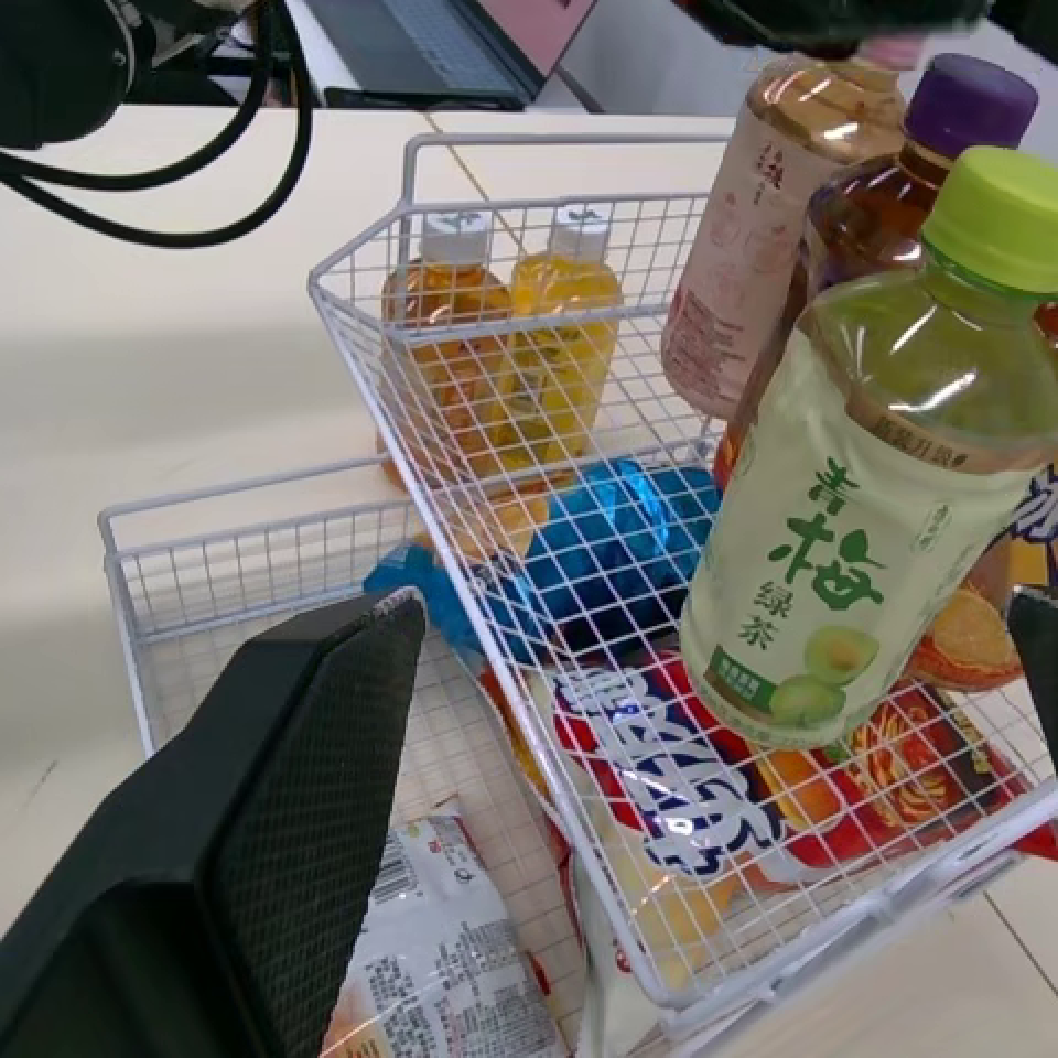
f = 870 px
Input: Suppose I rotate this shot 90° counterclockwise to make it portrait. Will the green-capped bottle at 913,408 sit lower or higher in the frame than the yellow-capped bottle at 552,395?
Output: higher
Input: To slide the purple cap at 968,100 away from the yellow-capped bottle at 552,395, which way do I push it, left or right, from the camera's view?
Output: right
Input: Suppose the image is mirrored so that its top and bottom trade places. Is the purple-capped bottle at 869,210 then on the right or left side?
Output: right
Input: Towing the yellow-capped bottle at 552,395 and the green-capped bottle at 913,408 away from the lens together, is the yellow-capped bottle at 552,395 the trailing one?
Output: no
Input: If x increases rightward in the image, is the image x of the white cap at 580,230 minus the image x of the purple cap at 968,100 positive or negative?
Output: negative
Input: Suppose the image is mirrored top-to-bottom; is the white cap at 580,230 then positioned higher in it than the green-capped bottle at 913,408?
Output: no
